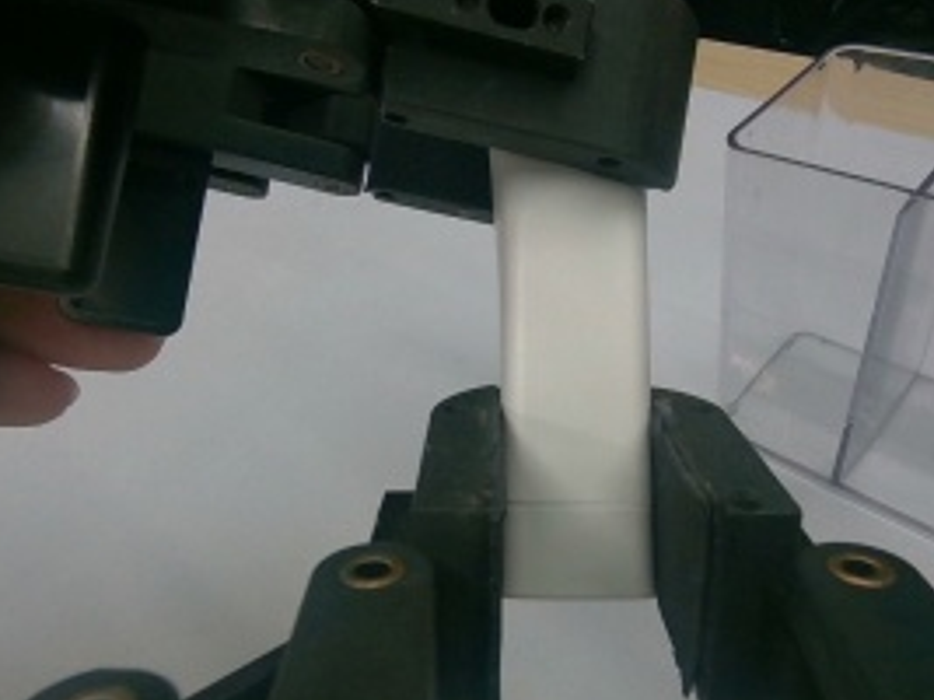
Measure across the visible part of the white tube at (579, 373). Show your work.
Real size ≈ 1.6 cm
Edges: (504, 375), (644, 372)
Apparent size = √((644 - 504)² + (375 - 372)²) = 140 px
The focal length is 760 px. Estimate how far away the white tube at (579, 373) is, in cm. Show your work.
Depth = focal length × real size / apparent size = 760 × 1.6 / 140 = 8.7 cm
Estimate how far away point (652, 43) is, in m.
0.088
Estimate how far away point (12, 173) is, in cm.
8.1
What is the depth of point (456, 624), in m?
0.072
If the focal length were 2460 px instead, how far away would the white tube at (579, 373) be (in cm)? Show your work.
Depth = focal length × real size / apparent size = 2460 × 1.6 / 140 = 28.1 cm
